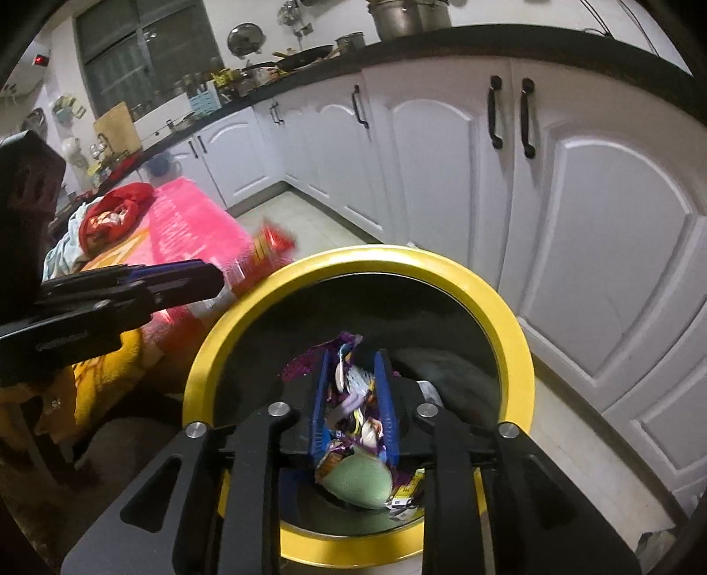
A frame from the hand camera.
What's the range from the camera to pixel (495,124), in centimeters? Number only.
32.2
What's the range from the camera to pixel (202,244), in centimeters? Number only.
27.7
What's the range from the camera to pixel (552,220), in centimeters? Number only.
33.8
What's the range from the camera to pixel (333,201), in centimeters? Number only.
116.3
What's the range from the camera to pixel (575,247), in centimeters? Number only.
31.6
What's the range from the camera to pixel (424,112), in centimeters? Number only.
44.1
